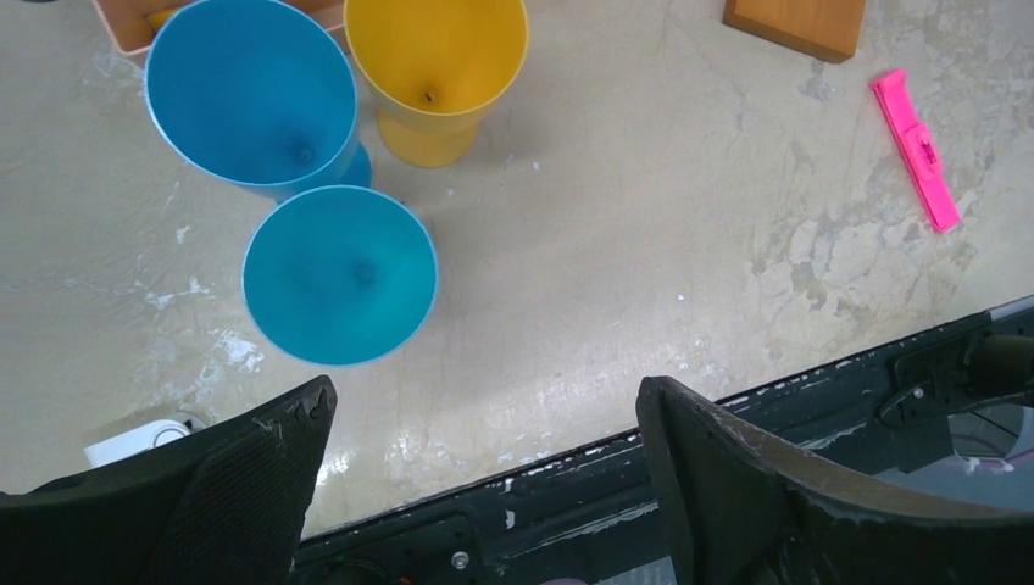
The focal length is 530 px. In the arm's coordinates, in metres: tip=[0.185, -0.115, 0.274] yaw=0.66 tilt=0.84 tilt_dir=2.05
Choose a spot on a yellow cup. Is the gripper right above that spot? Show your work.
Yellow cup: at (439, 49)
Spot straight below the gripper: (445, 327)
Error right in the picture ≈ -0.010 m
Error up in the picture ≈ 0.175 m
Picture right, in the arm's axes = (cos(yaw), sin(yaw)) = (cos(0.66), sin(0.66)) = (0.790, 0.613)
Picture up, in the arm's axes = (-sin(yaw), cos(yaw)) = (-0.613, 0.790)
Move = error right × picture right + error up × picture up = -0.010 × (0.790, 0.613) + 0.175 × (-0.613, 0.790) = (-0.115, 0.132) m
Goal = tip + move = (0.185, -0.115) + (-0.115, 0.132) = (0.070, 0.017) m
Distance to move = √((-0.115)² + 0.132²) = 0.175 m
Lined up (within 0.02 m)? 0.175 ≥ 0.02, so no
